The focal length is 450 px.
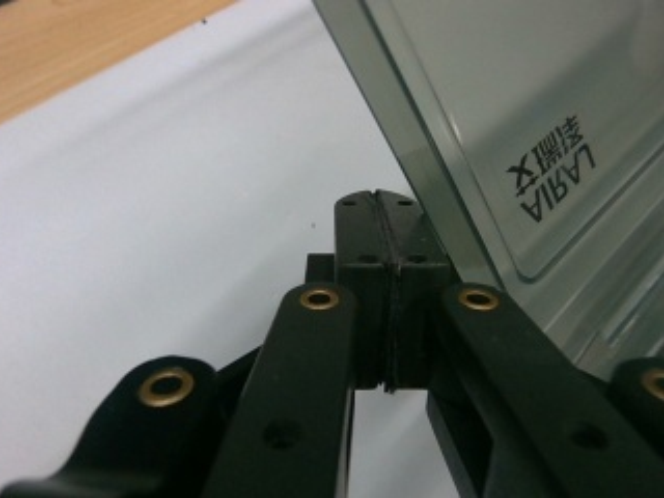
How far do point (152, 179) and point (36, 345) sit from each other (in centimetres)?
6.5

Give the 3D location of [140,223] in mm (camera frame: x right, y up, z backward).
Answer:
(-65, 9, -154)

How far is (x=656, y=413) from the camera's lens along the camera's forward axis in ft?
0.181

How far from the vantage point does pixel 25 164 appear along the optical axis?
0.536 feet

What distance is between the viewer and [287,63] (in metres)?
0.191

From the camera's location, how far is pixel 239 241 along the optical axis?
5.97 inches

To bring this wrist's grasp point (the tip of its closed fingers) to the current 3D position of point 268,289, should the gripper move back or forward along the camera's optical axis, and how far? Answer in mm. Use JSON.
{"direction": "forward", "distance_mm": 33}

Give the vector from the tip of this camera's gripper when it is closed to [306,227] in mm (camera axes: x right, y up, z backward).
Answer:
(-21, 9, -44)

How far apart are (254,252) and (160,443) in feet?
0.326

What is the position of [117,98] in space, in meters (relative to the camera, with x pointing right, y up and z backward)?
(-0.085, 0.060, -0.180)

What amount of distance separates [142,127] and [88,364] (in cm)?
9.0

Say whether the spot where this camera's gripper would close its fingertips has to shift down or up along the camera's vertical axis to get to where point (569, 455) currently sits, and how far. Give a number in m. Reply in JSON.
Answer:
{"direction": "down", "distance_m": 0.021}

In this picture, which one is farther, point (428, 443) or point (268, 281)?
point (268, 281)

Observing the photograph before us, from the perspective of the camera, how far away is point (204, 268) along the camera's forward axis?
147 millimetres

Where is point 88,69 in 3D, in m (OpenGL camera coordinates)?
(-0.113, 0.083, -0.210)

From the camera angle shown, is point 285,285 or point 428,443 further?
point 285,285

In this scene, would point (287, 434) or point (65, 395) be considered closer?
point (287, 434)

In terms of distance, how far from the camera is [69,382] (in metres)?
0.129

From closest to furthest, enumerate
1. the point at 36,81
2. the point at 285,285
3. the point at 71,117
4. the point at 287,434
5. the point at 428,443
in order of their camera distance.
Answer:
the point at 287,434
the point at 428,443
the point at 285,285
the point at 71,117
the point at 36,81

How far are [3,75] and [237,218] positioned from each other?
14.5 cm

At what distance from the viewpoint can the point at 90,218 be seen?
0.154m

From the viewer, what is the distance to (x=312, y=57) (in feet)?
0.636

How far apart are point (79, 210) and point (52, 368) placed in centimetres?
5.4

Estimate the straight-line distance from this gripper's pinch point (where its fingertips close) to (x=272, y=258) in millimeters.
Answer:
50

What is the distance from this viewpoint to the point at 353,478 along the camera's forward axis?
0.394 ft

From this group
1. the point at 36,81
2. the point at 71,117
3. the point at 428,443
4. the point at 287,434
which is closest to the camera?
the point at 287,434

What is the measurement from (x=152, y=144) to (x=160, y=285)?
2.29 inches
